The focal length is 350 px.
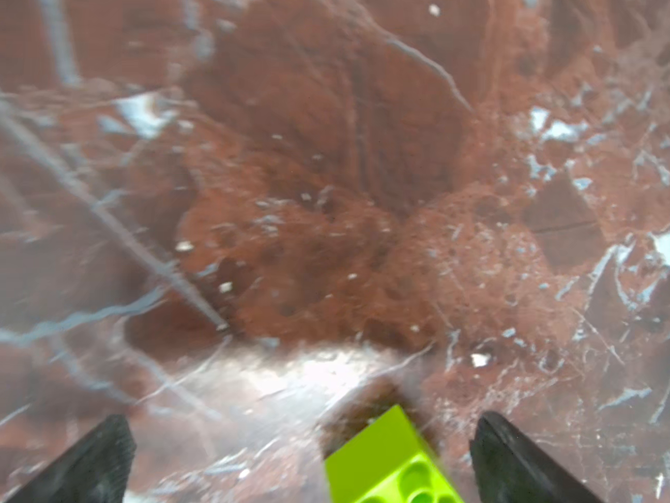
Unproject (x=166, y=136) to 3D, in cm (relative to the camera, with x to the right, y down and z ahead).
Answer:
(-4.3, -2.7, 8.4)

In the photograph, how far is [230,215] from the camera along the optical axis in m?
0.093

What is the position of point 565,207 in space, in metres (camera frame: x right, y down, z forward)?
(0.072, -0.013, 0.117)

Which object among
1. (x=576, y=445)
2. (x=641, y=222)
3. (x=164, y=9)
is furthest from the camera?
(x=576, y=445)

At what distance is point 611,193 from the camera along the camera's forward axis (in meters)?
0.119

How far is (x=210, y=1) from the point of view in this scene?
0.079m

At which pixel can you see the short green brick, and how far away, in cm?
(399,485), 10.6 cm

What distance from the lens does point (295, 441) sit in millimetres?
118

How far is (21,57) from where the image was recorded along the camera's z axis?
0.073m

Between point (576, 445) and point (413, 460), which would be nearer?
point (413, 460)

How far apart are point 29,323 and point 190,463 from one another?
0.205 feet

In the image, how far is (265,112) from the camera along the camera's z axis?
88 mm

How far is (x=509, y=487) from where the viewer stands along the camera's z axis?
8.6 centimetres

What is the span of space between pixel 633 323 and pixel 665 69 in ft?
0.259

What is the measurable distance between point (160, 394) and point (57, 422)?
1.19 inches

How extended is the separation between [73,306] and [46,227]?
0.069 feet

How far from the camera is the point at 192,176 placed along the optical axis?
8.8 centimetres
